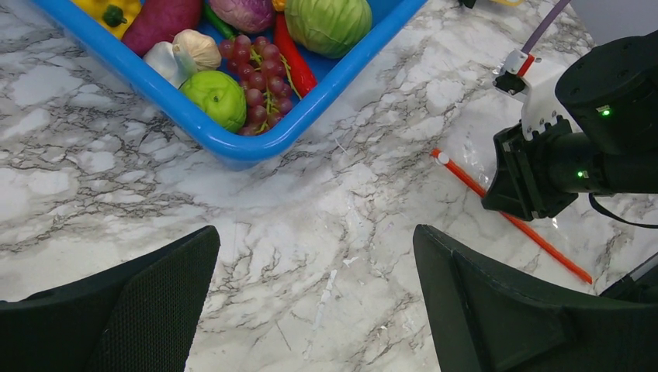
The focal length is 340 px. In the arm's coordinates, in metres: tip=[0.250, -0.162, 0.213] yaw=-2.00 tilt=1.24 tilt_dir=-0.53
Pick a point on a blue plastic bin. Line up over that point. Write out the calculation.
Blue plastic bin: pixel (240, 151)
Spot straight below the gripper: (268, 276)
Gap right in the picture: about -0.036 m
Gap up in the picture: about 0.071 m
Picture right, in the arm's axes = (cos(yaw), sin(yaw)) = (cos(-2.00), sin(-2.00)) = (-0.416, -0.909)
Picture up, in the arm's axes = (-sin(yaw), cos(yaw)) = (0.909, -0.416)
Move = gap right * picture right + gap up * picture up = -0.036 * (-0.416, -0.909) + 0.071 * (0.909, -0.416) = (0.080, 0.003) m
Target = tip + move = (0.250, -0.162) + (0.080, 0.003) = (0.330, -0.159) m
Length of the move = sqrt(0.080^2 + 0.003^2) = 0.080 m
Lined up already (within 0.02 m)? 0.080 >= 0.02, so no
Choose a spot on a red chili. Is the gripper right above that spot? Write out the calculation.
Red chili: pixel (303, 77)
Spot straight below the gripper: (268, 276)
Gap right in the picture: about 0.022 m
Gap up in the picture: about 0.214 m
Picture right, in the arm's axes = (cos(yaw), sin(yaw)) = (cos(-2.00), sin(-2.00)) = (-0.416, -0.909)
Picture up, in the arm's axes = (-sin(yaw), cos(yaw)) = (0.909, -0.416)
Move = gap right * picture right + gap up * picture up = 0.022 * (-0.416, -0.909) + 0.214 * (0.909, -0.416) = (0.185, -0.109) m
Target = tip + move = (0.250, -0.162) + (0.185, -0.109) = (0.435, -0.271) m
Length of the move = sqrt(0.185^2 + (-0.109)^2) = 0.215 m
Lined up (within 0.02 m)? 0.215 >= 0.02, so no
